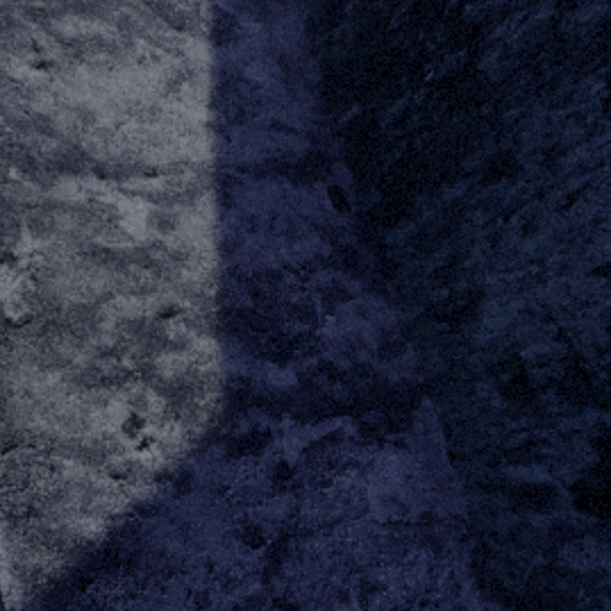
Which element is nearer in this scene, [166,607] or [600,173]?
[166,607]

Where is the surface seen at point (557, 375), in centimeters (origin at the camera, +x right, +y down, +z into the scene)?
(122, 35, 347)

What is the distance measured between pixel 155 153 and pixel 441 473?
87.5 inches

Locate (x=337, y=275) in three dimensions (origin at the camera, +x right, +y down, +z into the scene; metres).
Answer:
(0.18, -0.14, 4.01)

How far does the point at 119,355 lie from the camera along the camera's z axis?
3.02 meters

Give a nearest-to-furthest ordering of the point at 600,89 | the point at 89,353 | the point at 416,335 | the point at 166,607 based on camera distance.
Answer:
1. the point at 166,607
2. the point at 89,353
3. the point at 600,89
4. the point at 416,335

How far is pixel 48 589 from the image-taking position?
97.5 inches

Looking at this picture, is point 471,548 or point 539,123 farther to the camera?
point 471,548

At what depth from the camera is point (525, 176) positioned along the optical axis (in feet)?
11.7

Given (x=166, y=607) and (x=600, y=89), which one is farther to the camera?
(x=600, y=89)

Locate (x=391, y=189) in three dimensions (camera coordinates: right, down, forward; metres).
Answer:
(0.50, -0.64, 4.22)

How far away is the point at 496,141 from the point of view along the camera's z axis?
3.68 m

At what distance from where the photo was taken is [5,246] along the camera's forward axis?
2.92 metres

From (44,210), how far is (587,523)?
9.33 feet

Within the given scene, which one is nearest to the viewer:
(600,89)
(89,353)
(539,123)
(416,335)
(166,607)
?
(166,607)

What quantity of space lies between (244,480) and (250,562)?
1.14ft

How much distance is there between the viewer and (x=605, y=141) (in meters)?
3.26

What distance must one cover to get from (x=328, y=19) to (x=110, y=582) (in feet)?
11.3

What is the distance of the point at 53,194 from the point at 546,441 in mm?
2561

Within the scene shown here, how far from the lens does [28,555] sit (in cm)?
248

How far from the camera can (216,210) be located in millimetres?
3673

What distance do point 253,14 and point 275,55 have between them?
0.91 feet

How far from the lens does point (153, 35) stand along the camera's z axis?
12.8ft
